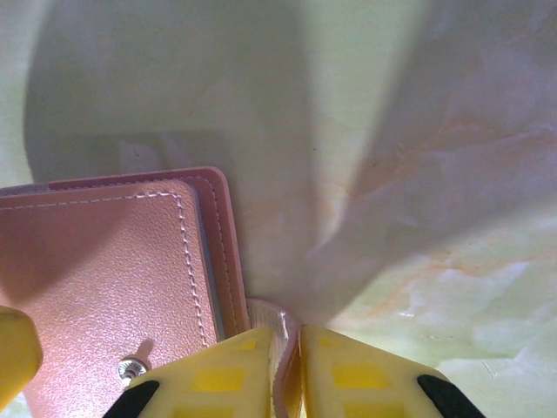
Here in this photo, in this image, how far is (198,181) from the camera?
91mm

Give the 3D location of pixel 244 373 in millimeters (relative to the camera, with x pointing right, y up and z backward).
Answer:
(-7, -32, -66)

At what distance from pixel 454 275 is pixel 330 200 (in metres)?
0.04

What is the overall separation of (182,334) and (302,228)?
0.143 ft

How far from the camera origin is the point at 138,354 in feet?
0.31

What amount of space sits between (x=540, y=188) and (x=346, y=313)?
5.9cm

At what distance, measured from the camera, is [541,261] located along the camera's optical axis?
86mm

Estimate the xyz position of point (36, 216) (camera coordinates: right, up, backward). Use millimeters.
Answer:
(-63, -2, -86)

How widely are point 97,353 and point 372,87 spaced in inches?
4.09

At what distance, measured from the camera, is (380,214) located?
9.0cm

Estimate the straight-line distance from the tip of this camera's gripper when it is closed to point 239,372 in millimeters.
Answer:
28

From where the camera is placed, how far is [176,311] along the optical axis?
8.9 cm

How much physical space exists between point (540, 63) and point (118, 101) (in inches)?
4.16

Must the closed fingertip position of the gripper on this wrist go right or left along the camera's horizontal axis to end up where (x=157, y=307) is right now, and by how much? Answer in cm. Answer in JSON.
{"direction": "left", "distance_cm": 3.5}

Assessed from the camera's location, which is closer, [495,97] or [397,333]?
[495,97]

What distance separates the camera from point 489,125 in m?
0.08

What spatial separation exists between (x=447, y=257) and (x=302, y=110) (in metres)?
0.06

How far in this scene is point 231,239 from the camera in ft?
0.31

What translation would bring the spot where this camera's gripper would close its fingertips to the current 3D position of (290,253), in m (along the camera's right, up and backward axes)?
(0.001, 0.024, -0.005)

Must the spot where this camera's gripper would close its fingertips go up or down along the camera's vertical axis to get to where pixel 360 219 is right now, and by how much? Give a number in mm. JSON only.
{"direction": "up", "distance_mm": 34}

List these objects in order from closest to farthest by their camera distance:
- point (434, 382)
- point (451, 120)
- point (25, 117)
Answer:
1. point (434, 382)
2. point (451, 120)
3. point (25, 117)

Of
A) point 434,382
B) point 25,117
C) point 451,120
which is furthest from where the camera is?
point 25,117

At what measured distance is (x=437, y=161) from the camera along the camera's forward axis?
84 mm

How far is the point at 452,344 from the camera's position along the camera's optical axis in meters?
0.10

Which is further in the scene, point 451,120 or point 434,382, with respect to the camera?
point 451,120

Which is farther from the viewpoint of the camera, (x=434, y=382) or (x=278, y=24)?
(x=278, y=24)

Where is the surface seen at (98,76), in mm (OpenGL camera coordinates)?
(-51, 37, -94)
